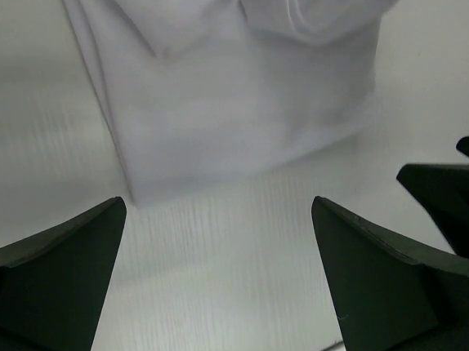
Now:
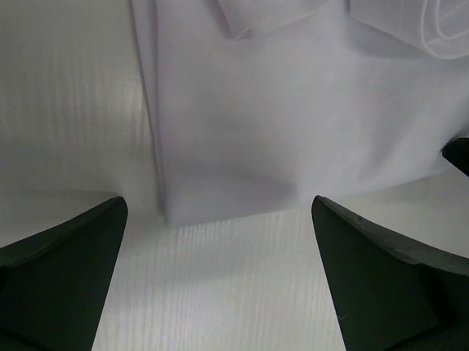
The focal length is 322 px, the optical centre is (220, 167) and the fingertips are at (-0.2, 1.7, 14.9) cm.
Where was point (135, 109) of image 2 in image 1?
[97, 126]
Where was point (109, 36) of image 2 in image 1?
[67, 72]
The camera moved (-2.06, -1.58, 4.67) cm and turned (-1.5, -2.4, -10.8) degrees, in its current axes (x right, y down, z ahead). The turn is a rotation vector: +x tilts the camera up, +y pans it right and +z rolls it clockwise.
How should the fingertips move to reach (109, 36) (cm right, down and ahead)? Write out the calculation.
Match in image 1: (67, 72)
Lens distortion: small
With the camera's turn undone = (67, 72) rotated by (1.5, 2.4, 10.8) degrees = (103, 39)
Shift in x = 103 - 109 = -6 px, too small to triangulate
Depth ≈ 13.2 cm
Right of the camera = (x - centre x) × depth / focal length = (109 - 220) × 13.2 / 322 = -4.6 cm
Down from the camera = (y - centre y) × depth / focal length = (36 - 167) × 13.2 / 322 = -5.4 cm
Offset = (right, down, depth) - fingertips = (-4.6, -5.4, 13.2) - (-0.2, 1.7, 14.9) = (-4.4, -7.1, -1.7) cm
Would the fingertips close on that exact spot? no
